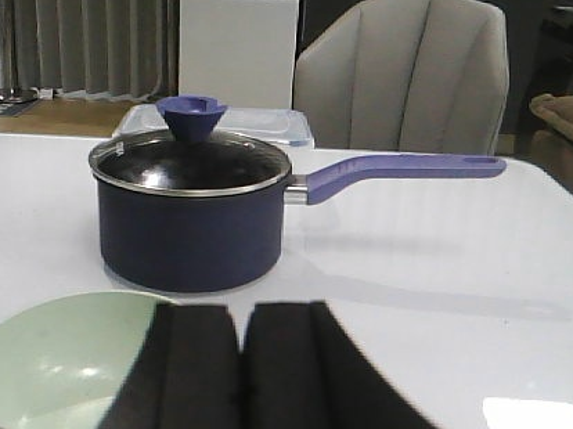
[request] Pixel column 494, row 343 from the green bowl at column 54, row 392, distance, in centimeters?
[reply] 31.5 cm
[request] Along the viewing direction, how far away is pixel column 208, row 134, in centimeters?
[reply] 58.5 cm
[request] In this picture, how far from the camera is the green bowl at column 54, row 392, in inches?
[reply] 17.0 in
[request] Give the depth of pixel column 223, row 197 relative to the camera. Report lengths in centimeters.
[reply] 52.0 cm
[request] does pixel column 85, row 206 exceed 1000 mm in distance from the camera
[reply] no
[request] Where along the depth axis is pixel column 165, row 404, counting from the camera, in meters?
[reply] 0.090 m
